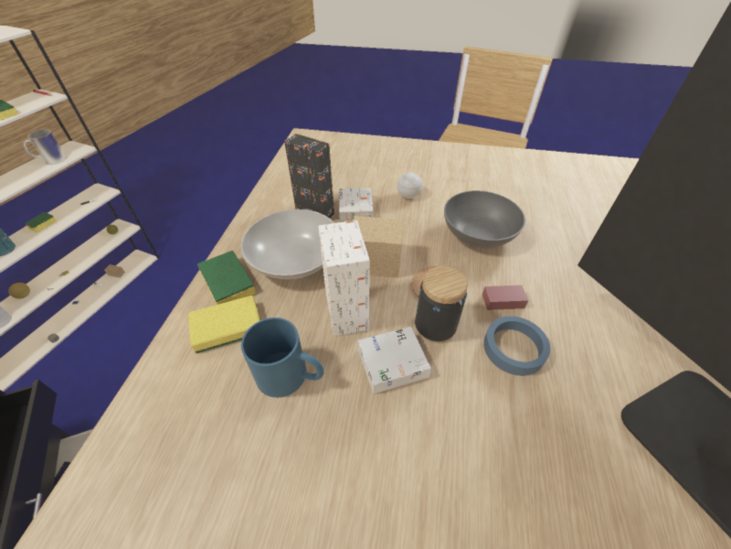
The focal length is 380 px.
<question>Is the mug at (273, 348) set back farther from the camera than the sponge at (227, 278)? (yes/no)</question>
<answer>No.</answer>
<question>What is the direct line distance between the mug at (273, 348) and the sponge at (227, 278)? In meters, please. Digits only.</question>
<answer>0.179</answer>
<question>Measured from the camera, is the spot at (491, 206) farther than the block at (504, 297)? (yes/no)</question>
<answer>Yes.</answer>
